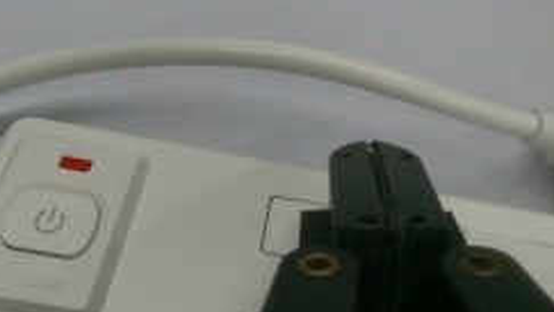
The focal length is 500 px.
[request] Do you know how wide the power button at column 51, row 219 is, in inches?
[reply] Just about 0.7 inches.
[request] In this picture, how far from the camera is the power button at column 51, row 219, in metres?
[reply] About 0.101 metres from the camera.
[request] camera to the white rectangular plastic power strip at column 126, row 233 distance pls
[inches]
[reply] I'd estimate 4.1 inches.
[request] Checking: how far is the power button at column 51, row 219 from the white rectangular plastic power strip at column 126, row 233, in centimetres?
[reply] Roughly 1.5 centimetres.
